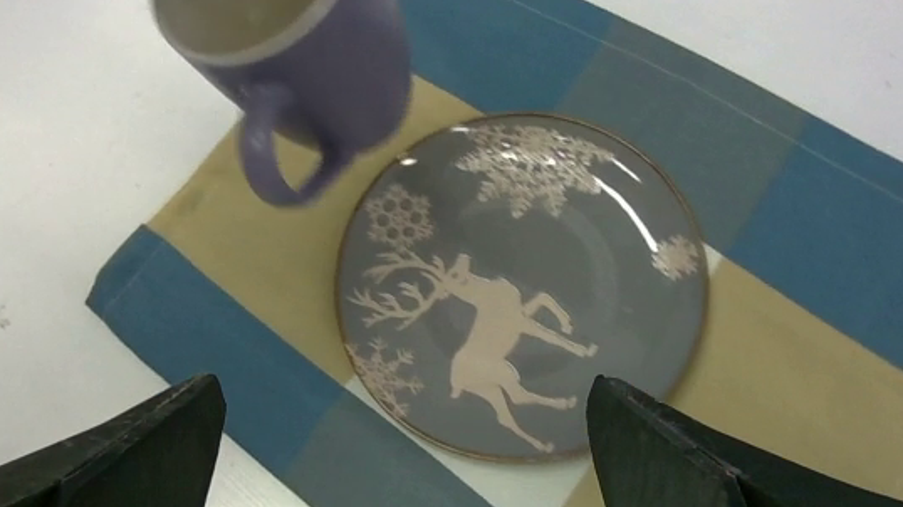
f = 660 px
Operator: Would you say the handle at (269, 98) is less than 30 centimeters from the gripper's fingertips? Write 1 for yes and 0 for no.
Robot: 1
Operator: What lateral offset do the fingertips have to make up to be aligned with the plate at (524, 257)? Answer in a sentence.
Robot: The left/right displacement of the plate relative to the tool tip is 7.3 centimeters to the right.
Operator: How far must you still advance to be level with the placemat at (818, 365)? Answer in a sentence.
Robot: The gripper's remaining advance to be level with the placemat is 12.7 centimeters.
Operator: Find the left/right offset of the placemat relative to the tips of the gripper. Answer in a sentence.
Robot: The lateral offset of the placemat from the gripper fingertips is 22.8 centimeters to the right.
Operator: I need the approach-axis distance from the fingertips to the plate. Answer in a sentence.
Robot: To be level with the plate, the gripper must still advance 19.7 centimeters.
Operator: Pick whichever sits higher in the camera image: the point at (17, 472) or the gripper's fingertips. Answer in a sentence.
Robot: In the camera image, the gripper's fingertips appear higher than the point at (17, 472).
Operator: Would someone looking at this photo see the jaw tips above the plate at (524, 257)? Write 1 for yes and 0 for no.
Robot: 0.
